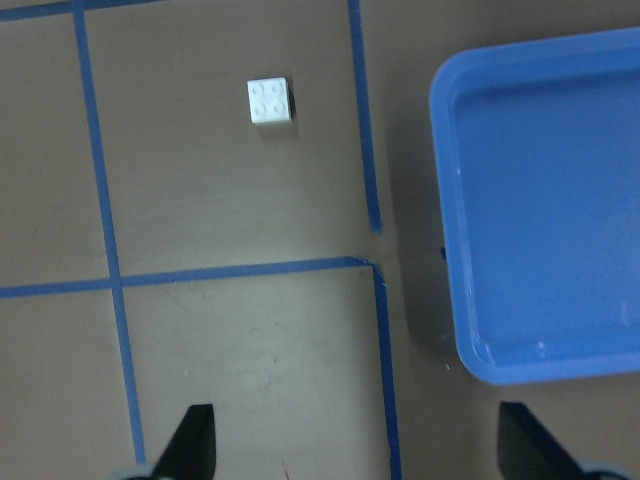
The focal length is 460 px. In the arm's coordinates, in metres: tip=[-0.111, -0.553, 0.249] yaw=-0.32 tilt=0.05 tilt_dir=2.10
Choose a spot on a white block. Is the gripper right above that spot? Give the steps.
White block: pixel (267, 92)
Spot straight below the gripper: (350, 282)
Offset right in the picture ≈ -0.067 m
Offset up in the picture ≈ 0.165 m
Picture right, in the arm's axes = (cos(yaw), sin(yaw)) = (cos(-0.32), sin(-0.32)) = (0.949, -0.315)
Picture up, in the arm's axes = (-sin(yaw), cos(yaw)) = (0.315, 0.949)
Move = offset right · picture right + offset up · picture up = -0.067 · (0.949, -0.315) + 0.165 · (0.315, 0.949) = (-0.012, 0.178) m
New position = tip + move = (-0.111, -0.553) + (-0.012, 0.178) = (-0.123, -0.375) m
Length of the move = √((-0.012)² + 0.178²) = 0.178 m
Lined up (within 0.02 m)? 0.178 ≥ 0.02, so no
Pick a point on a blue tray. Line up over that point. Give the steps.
Blue tray: pixel (536, 119)
Spot straight below the gripper: (350, 282)
Offset right in the picture ≈ 0.160 m
Offset up in the picture ≈ 0.139 m
Picture right, in the arm's axes = (cos(yaw), sin(yaw)) = (cos(-0.32), sin(-0.32)) = (0.949, -0.315)
Picture up, in the arm's axes = (-sin(yaw), cos(yaw)) = (0.315, 0.949)
Move = offset right · picture right + offset up · picture up = 0.160 · (0.949, -0.315) + 0.139 · (0.315, 0.949) = (0.196, 0.082) m
New position = tip + move = (-0.111, -0.553) + (0.196, 0.082) = (0.085, -0.471) m
Length of the move = √(0.196² + 0.082²) = 0.212 m
Lined up before the move (within 0.02 m)? 0.212 ≥ 0.02, so no
